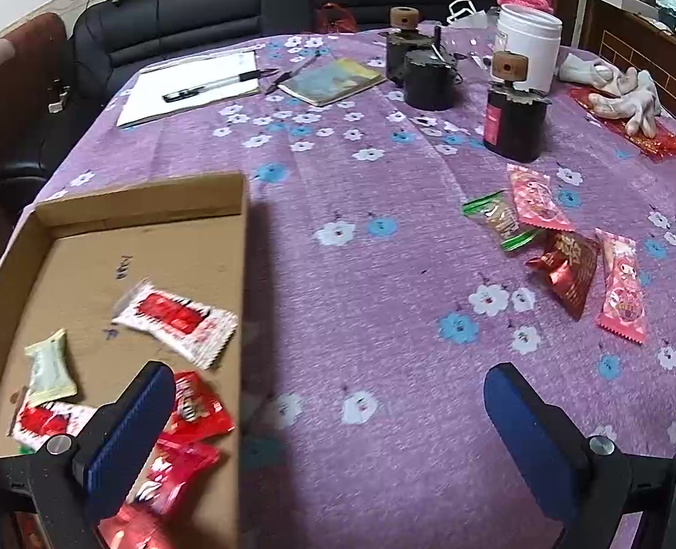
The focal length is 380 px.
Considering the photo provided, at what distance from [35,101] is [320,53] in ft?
4.258

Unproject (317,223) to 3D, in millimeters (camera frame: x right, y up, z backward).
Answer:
(-15, 37, -265)

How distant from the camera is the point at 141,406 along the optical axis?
3.25 inches

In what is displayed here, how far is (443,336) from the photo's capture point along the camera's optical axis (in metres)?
0.208

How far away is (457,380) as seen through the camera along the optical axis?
0.191 m

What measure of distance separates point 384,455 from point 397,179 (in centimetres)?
20.4

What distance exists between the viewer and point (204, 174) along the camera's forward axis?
0.817 feet

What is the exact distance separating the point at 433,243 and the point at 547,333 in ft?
0.323

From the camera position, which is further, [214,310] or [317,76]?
[317,76]

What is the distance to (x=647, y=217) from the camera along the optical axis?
25.9 cm

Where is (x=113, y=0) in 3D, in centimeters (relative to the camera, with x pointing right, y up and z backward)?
(-88.0, 106.1, -96.8)

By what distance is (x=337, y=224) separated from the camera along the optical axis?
264mm

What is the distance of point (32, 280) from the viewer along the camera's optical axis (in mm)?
237

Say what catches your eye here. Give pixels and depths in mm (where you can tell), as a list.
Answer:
- purple flowered desk [365,178]: 290 mm
- cardboard box [239,263]

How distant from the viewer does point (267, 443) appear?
17.4 centimetres

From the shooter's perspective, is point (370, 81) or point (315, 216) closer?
point (315, 216)

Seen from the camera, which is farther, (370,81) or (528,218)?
(370,81)

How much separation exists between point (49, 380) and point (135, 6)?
1476 mm
